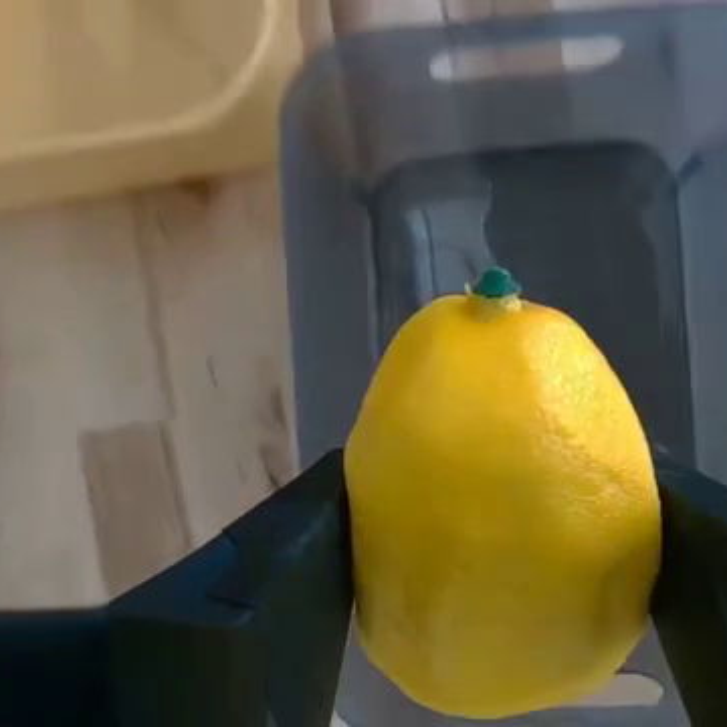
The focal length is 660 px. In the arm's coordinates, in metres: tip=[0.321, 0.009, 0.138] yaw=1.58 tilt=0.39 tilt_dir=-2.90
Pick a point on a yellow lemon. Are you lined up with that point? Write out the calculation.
Yellow lemon: at (505, 503)
Going straight down, the gripper lands at: (509, 479)
Offset right in the picture ≈ -0.001 m
Offset up in the picture ≈ 0.001 m
Picture right, in the arm's axes = (cos(yaw), sin(yaw)) = (cos(1.58), sin(1.58)) = (-0.009, 1.000)
Picture up, in the arm's axes = (-sin(yaw), cos(yaw)) = (-1.000, -0.009)
Move = offset right * picture right + offset up * picture up = -0.001 * (-0.009, 1.000) + 0.001 * (-1.000, -0.009) = (-0.001, -0.001) m
Target = tip + move = (0.321, 0.009) + (-0.001, -0.001) = (0.320, 0.008) m
Distance to move = sqrt((-0.001)^2 + (-0.001)^2) = 0.001 m
Lined up (within 0.02 m)? 0.001 < 0.02, so yes
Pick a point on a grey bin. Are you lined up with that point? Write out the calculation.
Grey bin: at (534, 241)
Going straight down, the gripper lands at: (509, 479)
Offset right in the picture ≈ 0.010 m
Offset up in the picture ≈ 0.071 m
Picture right, in the arm's axes = (cos(yaw), sin(yaw)) = (cos(1.58), sin(1.58)) = (-0.009, 1.000)
Picture up, in the arm's axes = (-sin(yaw), cos(yaw)) = (-1.000, -0.009)
Move = offset right * picture right + offset up * picture up = 0.010 * (-0.009, 1.000) + 0.071 * (-1.000, -0.009) = (-0.071, 0.009) m
Target = tip + move = (0.321, 0.009) + (-0.071, 0.009) = (0.250, 0.018) m
Distance to move = sqrt((-0.071)^2 + 0.009^2) = 0.072 m
Lined up (within 0.02 m)? 0.072 >= 0.02, so no
